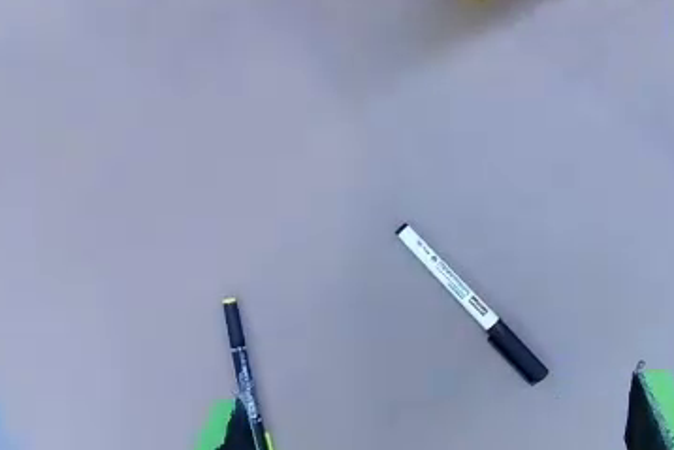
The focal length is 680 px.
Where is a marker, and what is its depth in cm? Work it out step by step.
Position in the image: (503, 339)
Edges: (400, 228), (541, 380)
Size in pixels = √((541 - 400)² + (380 - 228)²) = 207 px
Actual size ≈ 13.6 cm
Distance from the camera = focal length · actual size / size in pixels = 680 · 13.6 / 207 = 44.7 cm
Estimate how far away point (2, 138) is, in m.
0.46
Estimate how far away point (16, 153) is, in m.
0.46
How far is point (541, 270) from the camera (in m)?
0.44
